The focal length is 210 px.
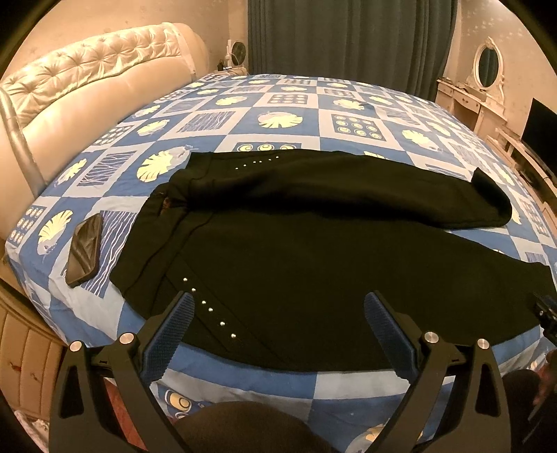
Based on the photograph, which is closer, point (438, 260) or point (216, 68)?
point (438, 260)

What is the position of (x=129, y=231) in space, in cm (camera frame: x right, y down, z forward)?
(-22.7, -0.2, 26.7)

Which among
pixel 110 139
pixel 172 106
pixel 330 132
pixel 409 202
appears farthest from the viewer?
pixel 172 106

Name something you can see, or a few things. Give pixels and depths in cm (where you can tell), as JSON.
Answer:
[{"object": "padded headboard", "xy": [87, 80]}, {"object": "blue patterned bedspread", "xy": [279, 115], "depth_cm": 55.4}, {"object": "dark phone", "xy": [85, 249]}]

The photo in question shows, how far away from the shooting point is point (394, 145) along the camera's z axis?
0.448 meters

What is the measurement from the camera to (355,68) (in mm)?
1997

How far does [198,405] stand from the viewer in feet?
0.441

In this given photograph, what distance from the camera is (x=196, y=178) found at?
0.276m

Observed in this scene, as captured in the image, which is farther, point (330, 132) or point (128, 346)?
point (330, 132)

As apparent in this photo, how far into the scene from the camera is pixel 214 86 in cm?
96.6

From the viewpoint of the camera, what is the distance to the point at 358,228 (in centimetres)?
25.7

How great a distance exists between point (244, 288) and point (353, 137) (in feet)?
1.457

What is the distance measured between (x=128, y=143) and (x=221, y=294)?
2.042ft

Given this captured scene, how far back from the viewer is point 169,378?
0.485 feet

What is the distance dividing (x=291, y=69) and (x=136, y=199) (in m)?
2.784

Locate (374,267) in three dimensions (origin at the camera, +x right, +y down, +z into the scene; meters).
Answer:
(0.107, 0.039, 0.220)

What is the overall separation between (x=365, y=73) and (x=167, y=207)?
2.964 m

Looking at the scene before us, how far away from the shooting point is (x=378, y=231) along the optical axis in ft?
0.831
